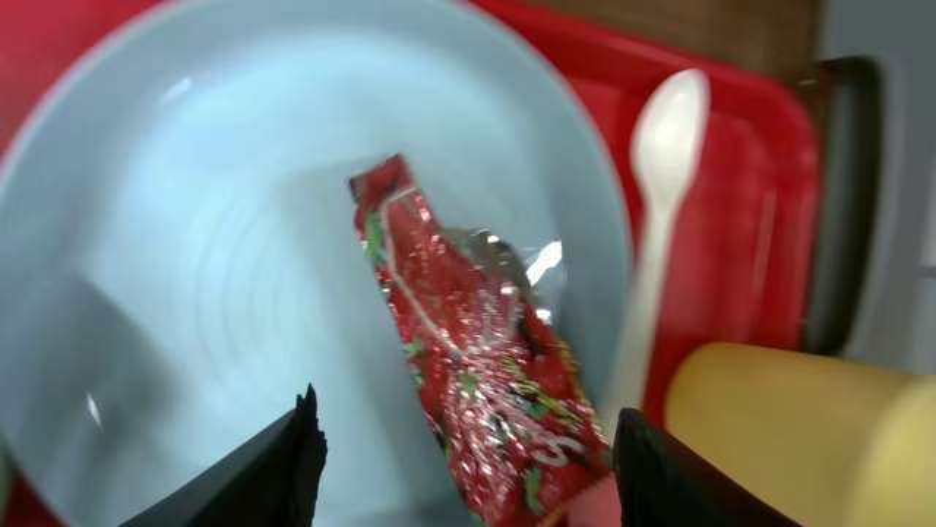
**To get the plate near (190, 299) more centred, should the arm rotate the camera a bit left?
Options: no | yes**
yes

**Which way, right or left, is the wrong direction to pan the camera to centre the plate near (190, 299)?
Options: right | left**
right

